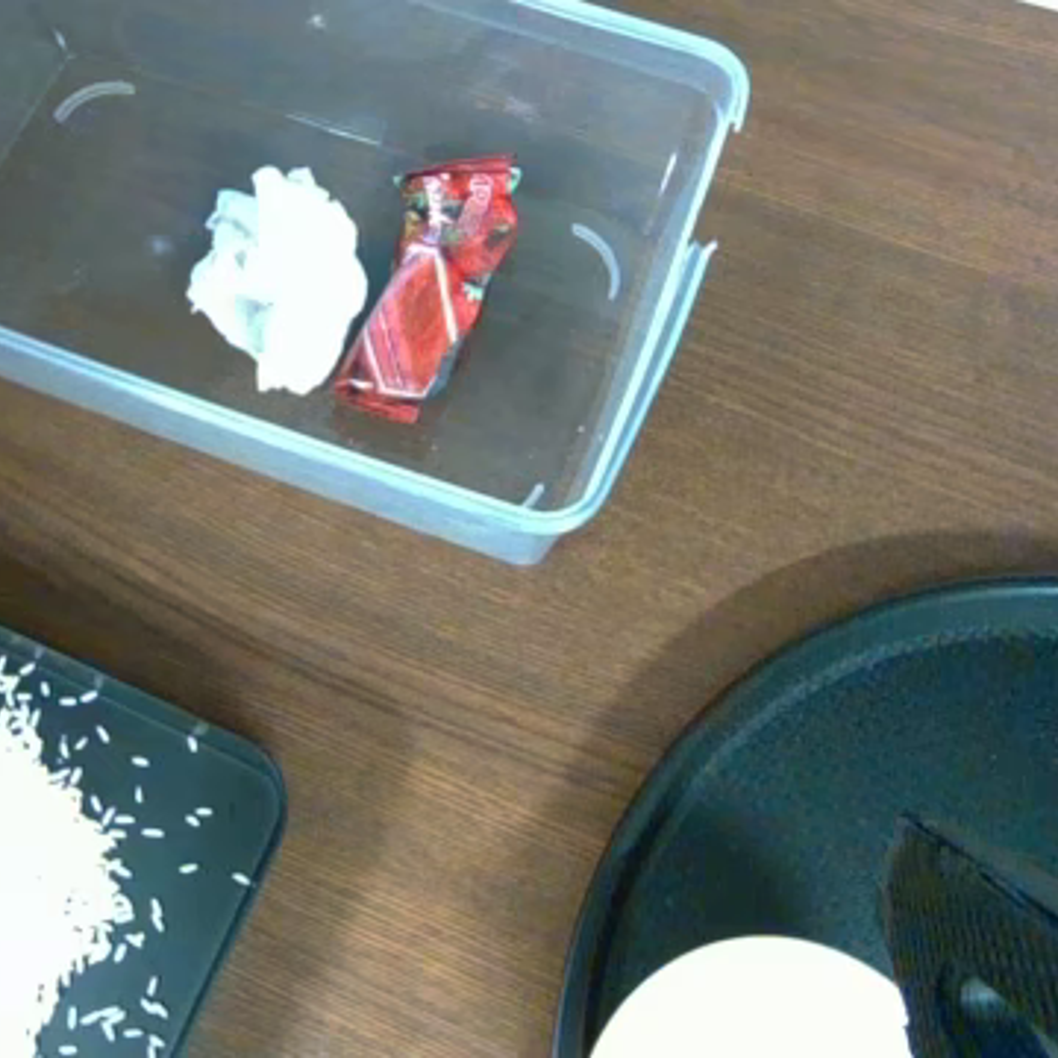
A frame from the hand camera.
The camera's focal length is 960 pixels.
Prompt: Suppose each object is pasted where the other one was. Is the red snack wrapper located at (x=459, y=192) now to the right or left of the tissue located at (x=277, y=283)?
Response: left

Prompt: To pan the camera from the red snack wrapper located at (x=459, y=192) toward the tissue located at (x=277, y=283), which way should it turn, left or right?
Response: left

